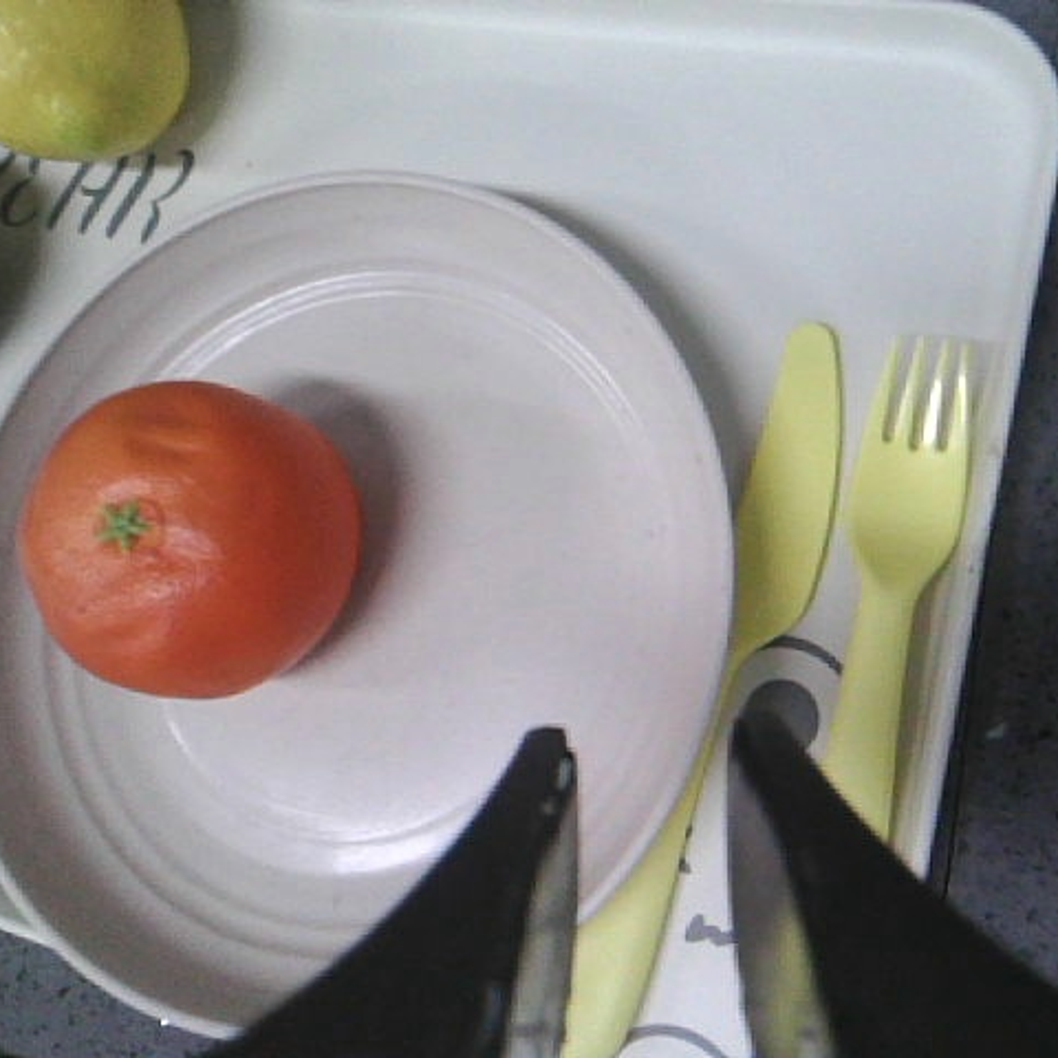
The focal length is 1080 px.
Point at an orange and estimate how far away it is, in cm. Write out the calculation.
Position in the image: (188, 536)
Opposite edges: (190, 382), (190, 697)
Span in pixels = 697 − 382 = 315 px
Actual span ≈ 6.8 cm
Distance from the camera = focal length × actual span ÷ span in pixels = 1080 × 6.8 ÷ 315 = 23.3 cm
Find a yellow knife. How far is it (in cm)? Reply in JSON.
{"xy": [772, 554], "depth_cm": 24.9}
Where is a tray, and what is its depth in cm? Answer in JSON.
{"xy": [873, 135], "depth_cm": 26.6}
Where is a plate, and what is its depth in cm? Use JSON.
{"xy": [494, 596], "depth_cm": 26.5}
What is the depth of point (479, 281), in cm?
28.3
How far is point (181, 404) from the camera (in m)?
0.230
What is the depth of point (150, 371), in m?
0.296
